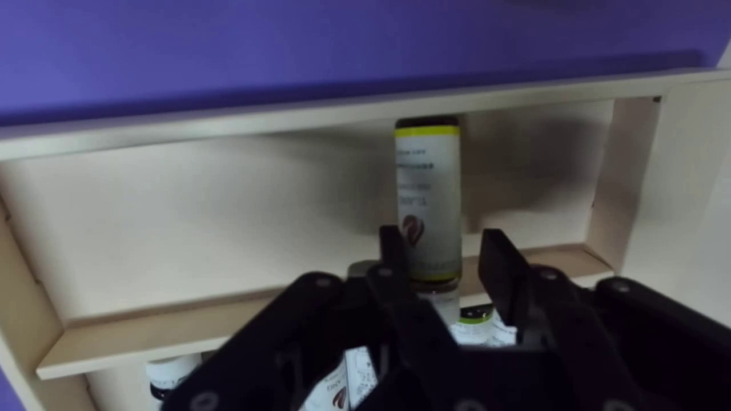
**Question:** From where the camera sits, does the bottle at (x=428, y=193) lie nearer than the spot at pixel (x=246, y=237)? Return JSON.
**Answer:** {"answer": true}

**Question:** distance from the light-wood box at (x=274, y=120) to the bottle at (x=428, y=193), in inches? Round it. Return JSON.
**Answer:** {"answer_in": 2}

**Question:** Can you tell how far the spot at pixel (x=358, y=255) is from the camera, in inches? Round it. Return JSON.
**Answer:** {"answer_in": 8}

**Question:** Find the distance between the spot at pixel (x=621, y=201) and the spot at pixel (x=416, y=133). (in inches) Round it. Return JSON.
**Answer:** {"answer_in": 4}

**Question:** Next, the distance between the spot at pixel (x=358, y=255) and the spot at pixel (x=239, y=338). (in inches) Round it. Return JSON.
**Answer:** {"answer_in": 4}

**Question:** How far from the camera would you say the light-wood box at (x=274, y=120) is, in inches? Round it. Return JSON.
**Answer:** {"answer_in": 5}

